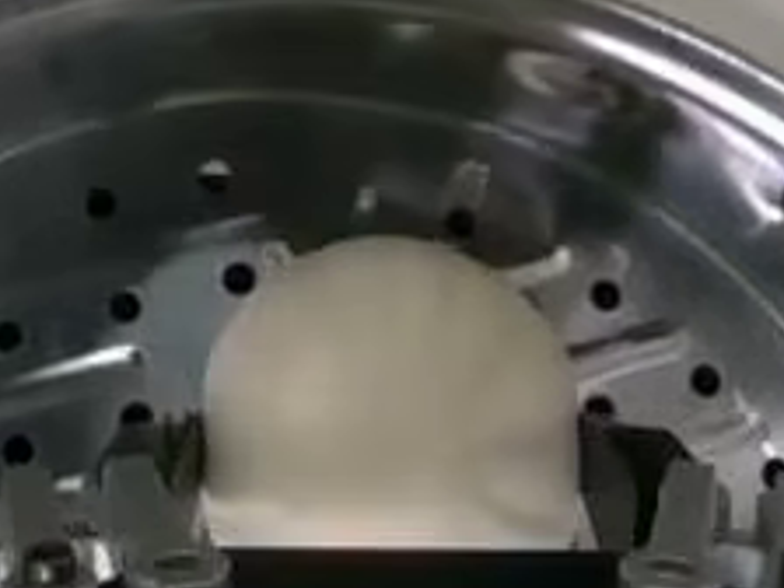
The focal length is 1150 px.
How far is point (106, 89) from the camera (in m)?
0.236
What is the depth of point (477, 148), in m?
0.247
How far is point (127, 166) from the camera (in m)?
0.244
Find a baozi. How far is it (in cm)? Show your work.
Pixel: (376, 397)
Opposite edges: (204, 392), (575, 392)
Apparent span = 575 − 204 = 371 px
Actual span ≈ 7.6 cm
Distance from the camera = focal length × actual span / apparent span = 1150 × 7.6 / 371 = 23.6 cm
